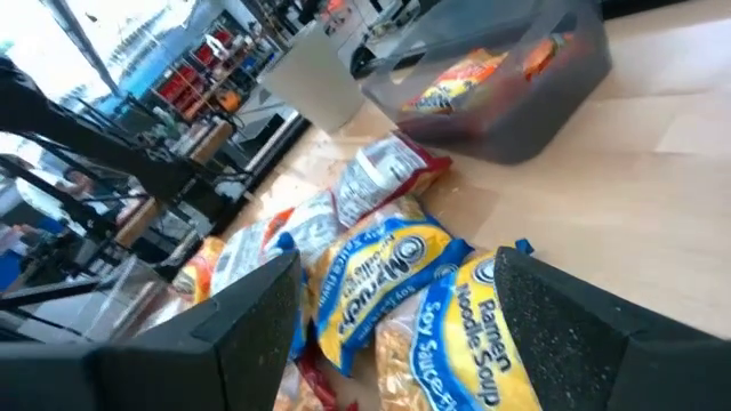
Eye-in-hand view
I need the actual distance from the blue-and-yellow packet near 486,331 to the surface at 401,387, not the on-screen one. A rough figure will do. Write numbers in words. Five centimetres.
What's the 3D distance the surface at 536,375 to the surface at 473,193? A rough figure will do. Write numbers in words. Twenty-three centimetres.
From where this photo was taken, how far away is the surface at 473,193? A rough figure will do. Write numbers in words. Thirty centimetres.
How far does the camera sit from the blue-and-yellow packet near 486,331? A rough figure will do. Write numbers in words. Seventeen centimetres.
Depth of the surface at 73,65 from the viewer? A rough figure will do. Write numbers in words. Four hundred twenty-one centimetres.
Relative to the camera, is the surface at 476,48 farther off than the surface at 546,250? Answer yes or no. Yes.
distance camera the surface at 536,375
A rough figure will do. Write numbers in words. Nine centimetres.
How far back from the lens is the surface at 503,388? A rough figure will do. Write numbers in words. Fifteen centimetres.
